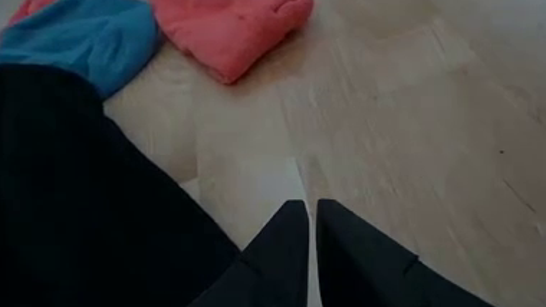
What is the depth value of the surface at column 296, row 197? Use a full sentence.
From the viewpoint of this photo, the surface at column 296, row 197 is 17.9 cm away.
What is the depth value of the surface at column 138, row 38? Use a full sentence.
From the viewpoint of this photo, the surface at column 138, row 38 is 27.3 cm away.
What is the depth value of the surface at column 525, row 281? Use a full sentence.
From the viewpoint of this photo, the surface at column 525, row 281 is 13.5 cm away.
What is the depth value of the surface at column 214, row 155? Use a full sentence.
From the viewpoint of this photo, the surface at column 214, row 155 is 20.8 cm away.
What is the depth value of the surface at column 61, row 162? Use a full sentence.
From the viewpoint of this photo, the surface at column 61, row 162 is 17.5 cm away.
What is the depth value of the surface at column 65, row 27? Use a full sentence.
From the viewpoint of this photo, the surface at column 65, row 27 is 29.2 cm away.
